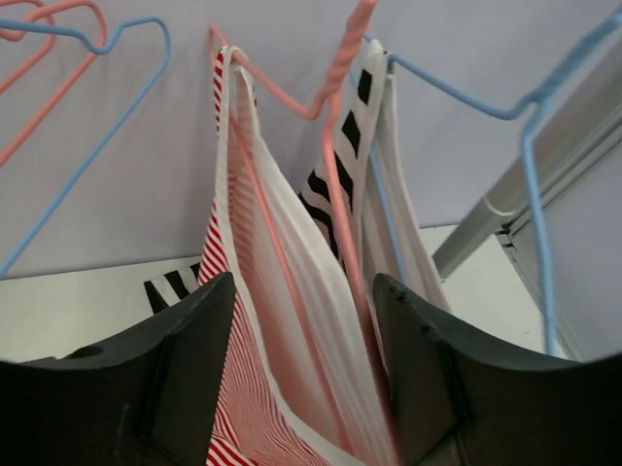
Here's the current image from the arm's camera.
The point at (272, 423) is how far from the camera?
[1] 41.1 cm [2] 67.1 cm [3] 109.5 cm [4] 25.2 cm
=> [4]
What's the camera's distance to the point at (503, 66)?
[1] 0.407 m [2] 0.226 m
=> [1]
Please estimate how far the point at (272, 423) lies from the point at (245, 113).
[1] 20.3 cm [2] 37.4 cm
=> [1]
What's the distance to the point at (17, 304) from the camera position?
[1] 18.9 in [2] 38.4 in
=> [1]
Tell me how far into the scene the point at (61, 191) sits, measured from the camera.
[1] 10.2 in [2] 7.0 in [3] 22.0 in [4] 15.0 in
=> [4]
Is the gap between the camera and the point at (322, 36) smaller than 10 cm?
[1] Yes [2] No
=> [2]
